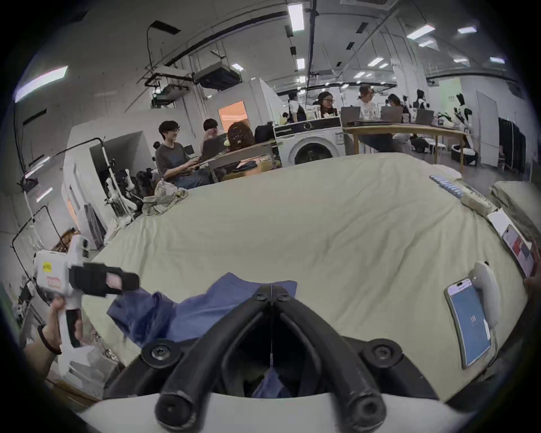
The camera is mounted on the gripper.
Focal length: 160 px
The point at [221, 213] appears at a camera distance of 60.6 cm.
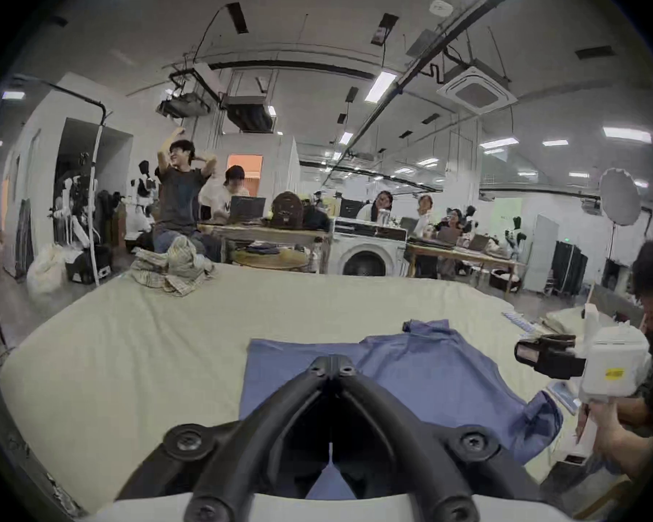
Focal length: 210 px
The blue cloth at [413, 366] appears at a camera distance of 43.2 cm.
